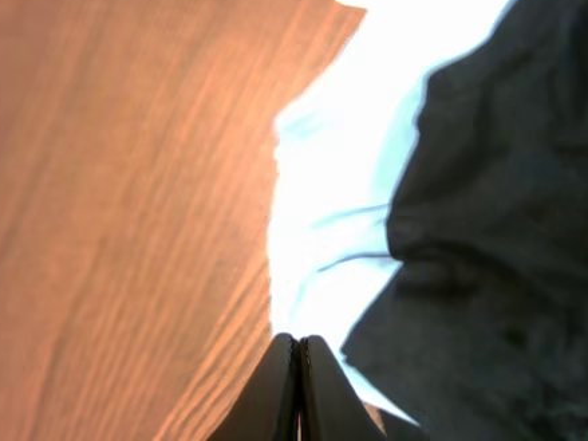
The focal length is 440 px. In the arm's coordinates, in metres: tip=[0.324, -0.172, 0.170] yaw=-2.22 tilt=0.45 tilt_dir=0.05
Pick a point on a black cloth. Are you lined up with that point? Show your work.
Black cloth: at (540, 333)
Going straight down, the gripper lands at: (384, 230)
Offset right in the picture ~ 0.088 m
Offset up in the picture ~ -0.052 m
Picture right, in the arm's axes = (cos(yaw), sin(yaw)) = (cos(-2.22), sin(-2.22)) = (-0.605, -0.797)
Picture up, in the arm's axes = (-sin(yaw), cos(yaw)) = (0.797, -0.605)
Move = offset right * picture right + offset up * picture up = 0.088 * (-0.605, -0.797) + (-0.052) * (0.797, -0.605) = (-0.095, -0.039) m
Target = tip + move = (0.324, -0.172) + (-0.095, -0.039) = (0.229, -0.211) m
Distance to move = sqrt((-0.095)**2 + (-0.039)**2) = 0.103 m
Lined up (within 0.02 m)? 0.103 >= 0.02, so no
